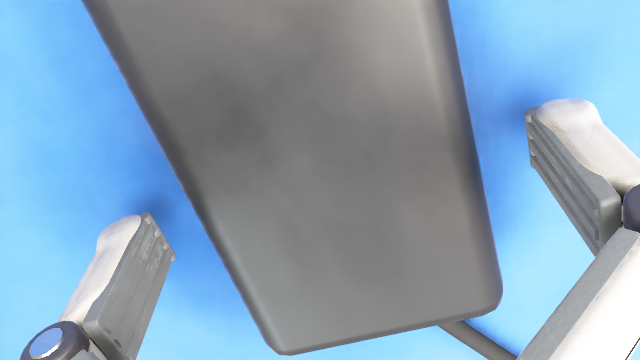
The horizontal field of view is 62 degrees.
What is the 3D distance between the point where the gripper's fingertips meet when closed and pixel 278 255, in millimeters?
22

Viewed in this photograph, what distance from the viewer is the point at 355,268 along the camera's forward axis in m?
0.13

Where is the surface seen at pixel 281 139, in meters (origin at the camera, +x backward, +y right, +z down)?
(-0.114, -0.008, -0.009)

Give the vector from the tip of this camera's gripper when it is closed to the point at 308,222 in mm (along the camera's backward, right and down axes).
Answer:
(4, -6, 9)

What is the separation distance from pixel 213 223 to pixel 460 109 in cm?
6.3

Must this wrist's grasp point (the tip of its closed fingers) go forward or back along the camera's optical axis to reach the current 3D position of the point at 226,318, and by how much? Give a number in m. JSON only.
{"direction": "forward", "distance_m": 0.044}

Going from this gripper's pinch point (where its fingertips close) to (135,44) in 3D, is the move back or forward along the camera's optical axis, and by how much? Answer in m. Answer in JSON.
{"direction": "back", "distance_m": 0.026}

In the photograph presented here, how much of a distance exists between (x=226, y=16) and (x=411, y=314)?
89 millimetres

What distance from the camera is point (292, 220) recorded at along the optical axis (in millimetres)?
125

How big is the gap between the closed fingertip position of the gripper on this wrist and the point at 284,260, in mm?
22

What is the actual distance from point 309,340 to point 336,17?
88 millimetres

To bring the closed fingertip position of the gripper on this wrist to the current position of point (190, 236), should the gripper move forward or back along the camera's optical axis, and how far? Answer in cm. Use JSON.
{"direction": "forward", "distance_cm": 2.5}

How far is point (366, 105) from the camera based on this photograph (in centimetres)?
11.0

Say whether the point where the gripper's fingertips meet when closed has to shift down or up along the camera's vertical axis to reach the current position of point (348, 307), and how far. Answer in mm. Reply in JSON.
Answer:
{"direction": "down", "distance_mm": 32}

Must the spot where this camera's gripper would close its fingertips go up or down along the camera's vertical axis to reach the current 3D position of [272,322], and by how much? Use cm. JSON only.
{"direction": "down", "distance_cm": 3.7}

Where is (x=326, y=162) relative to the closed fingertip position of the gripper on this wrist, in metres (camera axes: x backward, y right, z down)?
(0.012, -0.002, -0.005)

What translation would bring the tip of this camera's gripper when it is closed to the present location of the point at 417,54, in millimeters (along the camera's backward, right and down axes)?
(25, 16, -26)

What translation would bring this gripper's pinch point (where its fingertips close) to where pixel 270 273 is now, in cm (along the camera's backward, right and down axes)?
(-0.5, -1.6, 2.2)

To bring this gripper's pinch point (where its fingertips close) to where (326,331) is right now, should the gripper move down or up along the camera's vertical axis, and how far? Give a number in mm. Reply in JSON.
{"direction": "down", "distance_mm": 40}

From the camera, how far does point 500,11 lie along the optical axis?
0.12m
